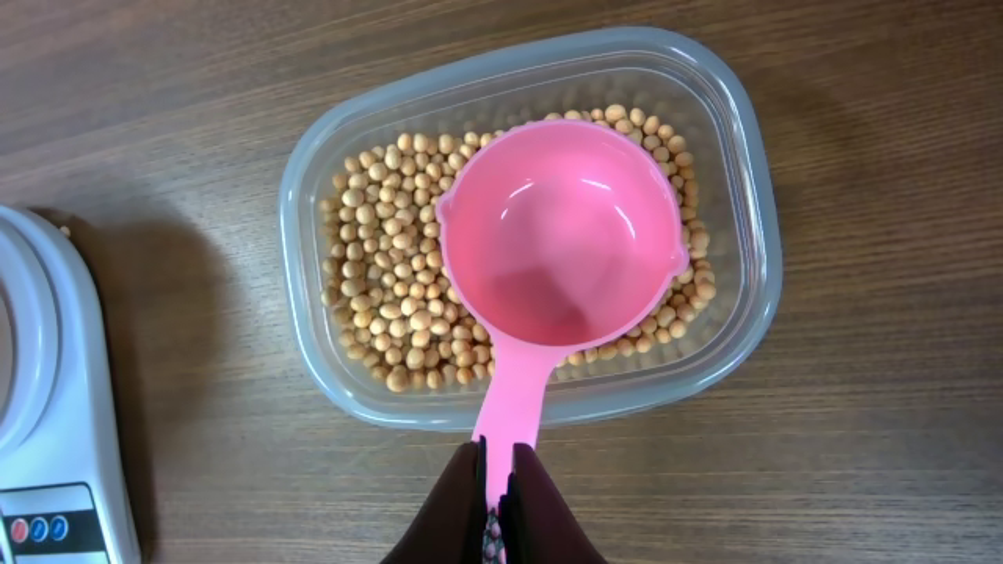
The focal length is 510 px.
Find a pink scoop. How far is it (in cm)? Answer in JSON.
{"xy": [566, 257], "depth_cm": 17.4}
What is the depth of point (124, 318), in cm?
28.4
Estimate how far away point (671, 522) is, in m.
0.219
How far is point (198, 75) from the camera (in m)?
0.275
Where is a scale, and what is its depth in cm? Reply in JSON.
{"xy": [65, 500], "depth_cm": 26.6}
